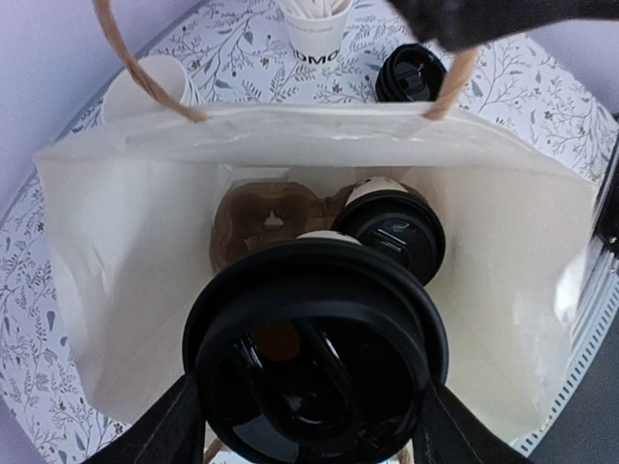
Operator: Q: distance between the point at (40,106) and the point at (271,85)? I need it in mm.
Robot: Roughly 367 millimetres in a straight line.
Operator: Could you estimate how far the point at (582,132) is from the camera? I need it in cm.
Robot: The camera is 39.9 centimetres from the point at (582,132).
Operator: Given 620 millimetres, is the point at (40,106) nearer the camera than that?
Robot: Yes
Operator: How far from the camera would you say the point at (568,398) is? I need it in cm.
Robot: Depth: 32.2 centimetres.
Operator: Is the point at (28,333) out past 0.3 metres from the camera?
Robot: Yes
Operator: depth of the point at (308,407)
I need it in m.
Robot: It's about 0.090 metres away.
